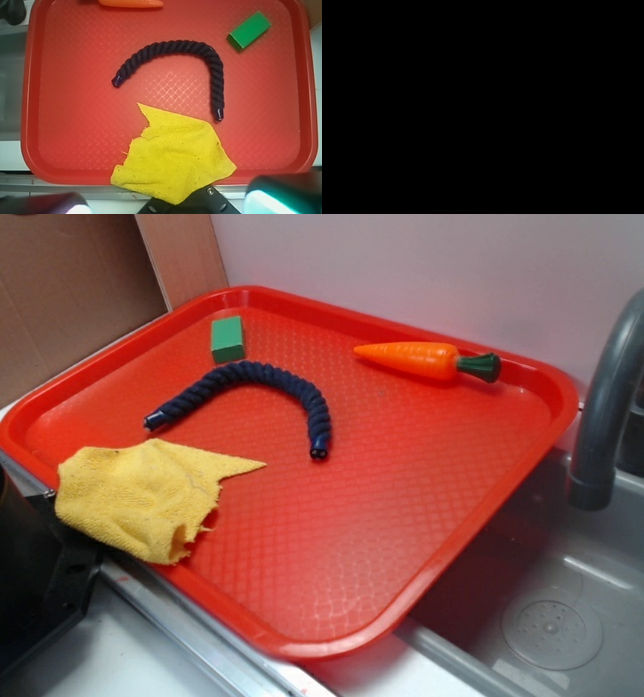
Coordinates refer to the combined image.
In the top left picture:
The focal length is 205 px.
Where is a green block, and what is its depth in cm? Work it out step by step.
Location: (249, 31)
Endpoints: (241, 23), (255, 39)
Size in pixels = √((255 - 241)² + (39 - 23)²) = 21 px
Actual size ≈ 2.9 cm
Distance from the camera = focal length · actual size / size in pixels = 205 · 2.9 / 21 = 28.3 cm
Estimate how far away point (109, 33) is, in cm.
28.0
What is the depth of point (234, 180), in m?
0.267
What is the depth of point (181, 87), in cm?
27.8
